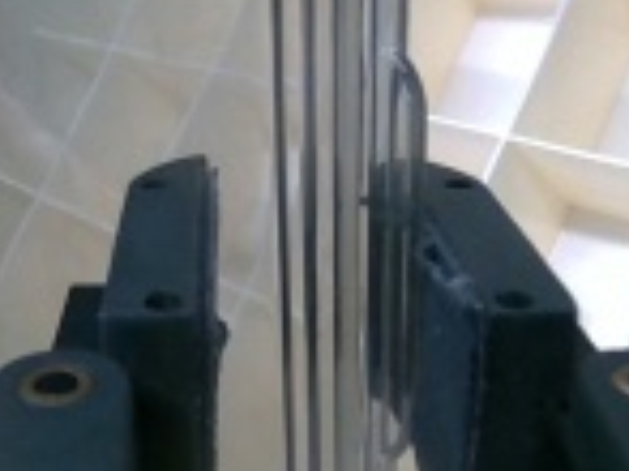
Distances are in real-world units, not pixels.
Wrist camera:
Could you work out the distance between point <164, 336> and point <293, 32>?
about 3.2 centimetres
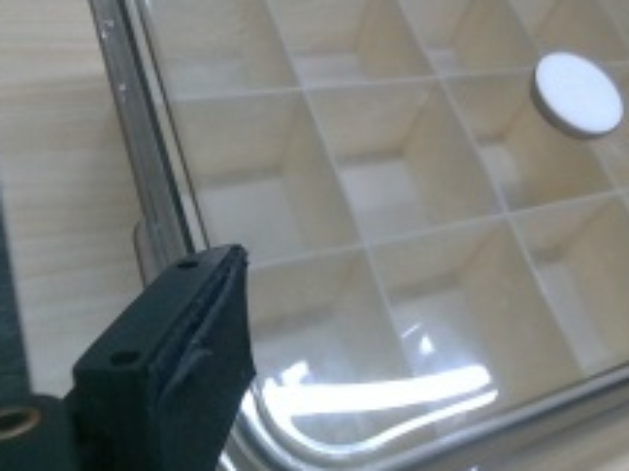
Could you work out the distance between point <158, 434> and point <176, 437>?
about 0.4 centimetres
